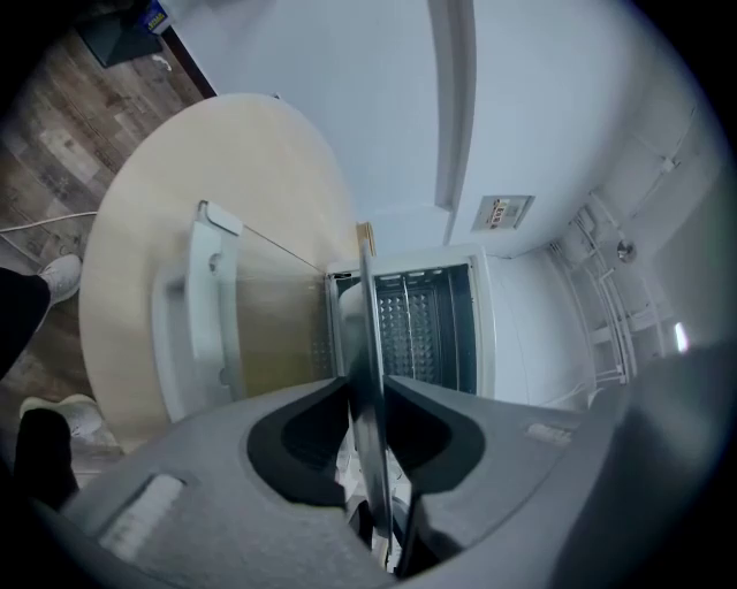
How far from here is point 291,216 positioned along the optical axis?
0.234 m

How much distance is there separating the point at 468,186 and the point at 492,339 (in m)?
1.372

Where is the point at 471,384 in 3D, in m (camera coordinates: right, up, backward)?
(0.178, -0.154, -0.242)

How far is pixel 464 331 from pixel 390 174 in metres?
1.336

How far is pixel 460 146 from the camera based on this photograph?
3.033ft

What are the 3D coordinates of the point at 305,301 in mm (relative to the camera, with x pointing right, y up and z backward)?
(-84, -13, -241)

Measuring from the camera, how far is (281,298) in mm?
191

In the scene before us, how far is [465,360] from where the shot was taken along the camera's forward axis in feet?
0.875

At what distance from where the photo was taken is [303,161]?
27.6 centimetres

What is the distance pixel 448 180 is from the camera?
1194 millimetres

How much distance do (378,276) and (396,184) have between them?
4.337 ft

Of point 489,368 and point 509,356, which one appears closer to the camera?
point 489,368

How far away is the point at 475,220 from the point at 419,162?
30.06 inches

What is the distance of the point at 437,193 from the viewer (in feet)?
4.359

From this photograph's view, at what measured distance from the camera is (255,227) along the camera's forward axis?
16.2 cm

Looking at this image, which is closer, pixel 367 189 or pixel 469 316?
pixel 469 316

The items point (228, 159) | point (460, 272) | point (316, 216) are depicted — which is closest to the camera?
point (228, 159)
